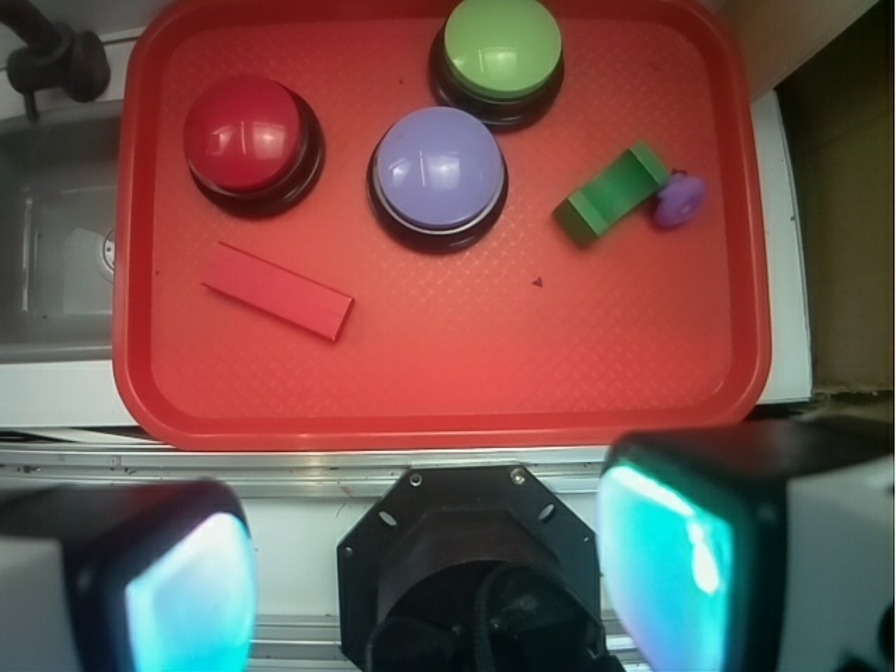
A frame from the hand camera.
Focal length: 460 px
> Quick check: is the red button less than 37 mm wide? Write 1 for yes and 0 for no.
0
> Which way, right or left, should the long red block at (238, 273) be shifted to be centred horizontally in the image?
right
> Down or up: in the picture, where is the red button compared with the long red block at (238, 273)?
up
